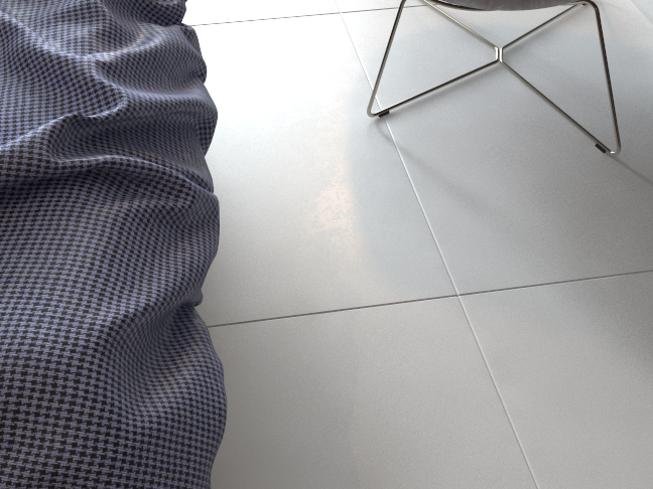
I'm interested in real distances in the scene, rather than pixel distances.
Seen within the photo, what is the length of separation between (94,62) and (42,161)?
0.78ft

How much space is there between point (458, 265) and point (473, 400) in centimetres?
33

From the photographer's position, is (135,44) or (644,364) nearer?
(135,44)

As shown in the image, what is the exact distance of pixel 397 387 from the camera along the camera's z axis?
1.63 meters

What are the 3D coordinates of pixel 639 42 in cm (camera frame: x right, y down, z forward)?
(85, -55, 245)

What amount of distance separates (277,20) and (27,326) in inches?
64.5

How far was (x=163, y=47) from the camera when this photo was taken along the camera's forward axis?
4.82 ft

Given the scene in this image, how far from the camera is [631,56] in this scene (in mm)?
2400

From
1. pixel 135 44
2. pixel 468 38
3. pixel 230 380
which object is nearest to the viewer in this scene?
pixel 135 44

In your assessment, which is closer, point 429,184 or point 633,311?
point 633,311

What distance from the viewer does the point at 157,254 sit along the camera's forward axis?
3.95 ft

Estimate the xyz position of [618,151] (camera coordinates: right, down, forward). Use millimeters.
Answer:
(666, -215, 2071)

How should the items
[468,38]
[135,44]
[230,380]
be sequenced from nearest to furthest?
[135,44] → [230,380] → [468,38]

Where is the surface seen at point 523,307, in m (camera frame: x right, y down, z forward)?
(0.38, 0.12, 1.77)

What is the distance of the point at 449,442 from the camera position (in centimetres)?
156

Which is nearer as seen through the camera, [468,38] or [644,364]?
[644,364]

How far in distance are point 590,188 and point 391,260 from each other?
51 centimetres

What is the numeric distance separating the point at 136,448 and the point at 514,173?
1274mm

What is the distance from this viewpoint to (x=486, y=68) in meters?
2.34

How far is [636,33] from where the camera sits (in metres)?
2.48

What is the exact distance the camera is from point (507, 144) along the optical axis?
6.96 ft

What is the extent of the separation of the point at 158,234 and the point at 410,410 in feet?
2.00

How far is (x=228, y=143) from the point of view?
209 cm
